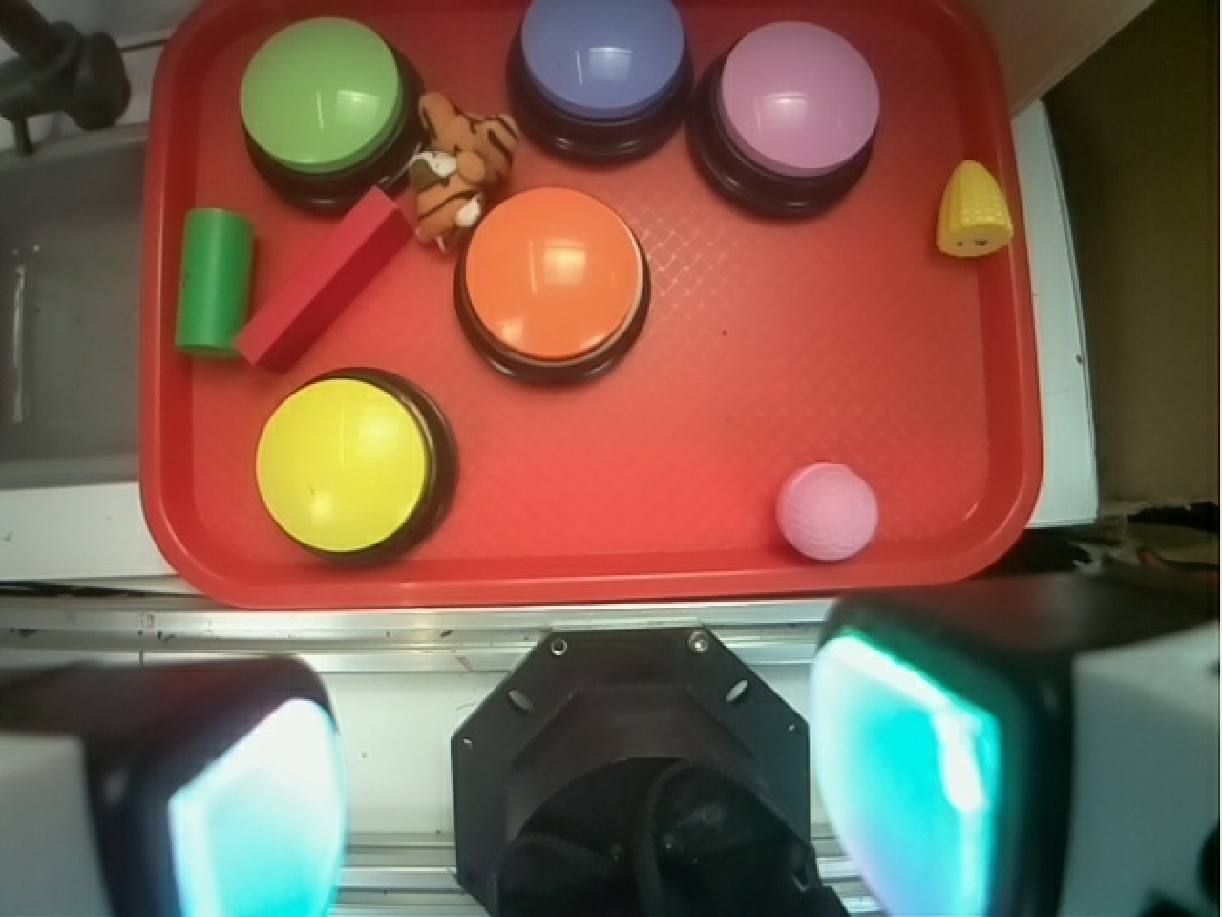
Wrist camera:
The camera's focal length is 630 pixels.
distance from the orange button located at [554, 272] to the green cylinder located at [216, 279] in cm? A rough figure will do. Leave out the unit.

14

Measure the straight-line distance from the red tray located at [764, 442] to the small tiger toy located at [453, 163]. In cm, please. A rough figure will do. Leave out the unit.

18

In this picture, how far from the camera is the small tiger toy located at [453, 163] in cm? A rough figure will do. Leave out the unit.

26

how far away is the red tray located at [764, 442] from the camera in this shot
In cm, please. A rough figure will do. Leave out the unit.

29

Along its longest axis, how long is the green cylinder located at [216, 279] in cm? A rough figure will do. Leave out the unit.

6

